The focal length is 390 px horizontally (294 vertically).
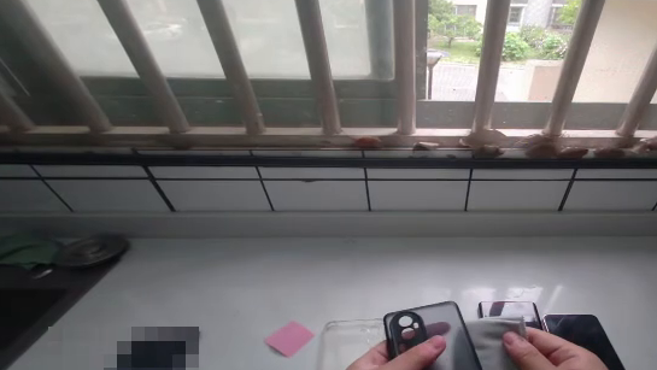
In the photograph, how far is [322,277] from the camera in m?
0.550

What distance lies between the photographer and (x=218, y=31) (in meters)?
0.478

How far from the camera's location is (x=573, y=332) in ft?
1.276

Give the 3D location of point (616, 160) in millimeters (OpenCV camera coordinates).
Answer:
(398, -50, 467)

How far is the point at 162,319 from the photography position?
512mm

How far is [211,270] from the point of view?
1.987ft

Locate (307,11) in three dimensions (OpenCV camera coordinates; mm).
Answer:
(-18, -245, 447)

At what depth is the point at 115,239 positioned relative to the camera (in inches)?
28.02

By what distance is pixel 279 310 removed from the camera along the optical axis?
1.642ft

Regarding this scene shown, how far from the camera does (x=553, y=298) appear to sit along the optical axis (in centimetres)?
44.3

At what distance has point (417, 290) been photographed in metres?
0.500

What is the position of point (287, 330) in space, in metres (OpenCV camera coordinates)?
(-0.048, 0.232, 0.476)
